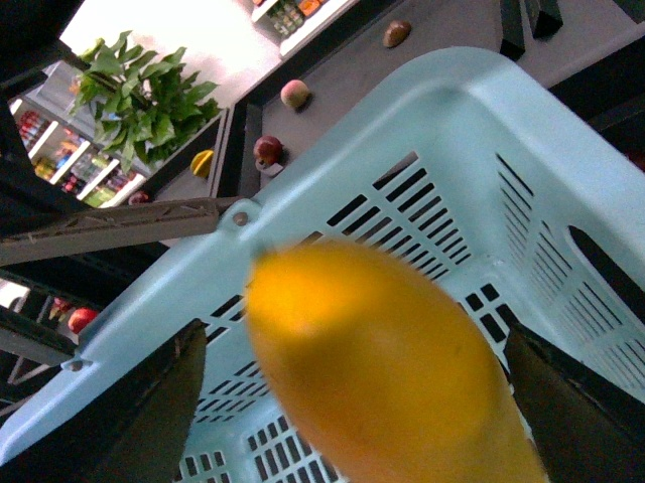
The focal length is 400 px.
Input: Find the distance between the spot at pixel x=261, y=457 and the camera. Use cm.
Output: 37.3 cm
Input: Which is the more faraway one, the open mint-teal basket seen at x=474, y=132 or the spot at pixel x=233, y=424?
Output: The spot at pixel x=233, y=424
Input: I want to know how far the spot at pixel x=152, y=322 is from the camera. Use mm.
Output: 210 mm
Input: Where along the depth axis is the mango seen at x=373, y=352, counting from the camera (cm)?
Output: 9.3 cm
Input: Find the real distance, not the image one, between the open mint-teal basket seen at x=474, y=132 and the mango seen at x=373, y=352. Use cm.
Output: 12.0 cm
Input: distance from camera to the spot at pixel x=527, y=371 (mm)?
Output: 89 mm
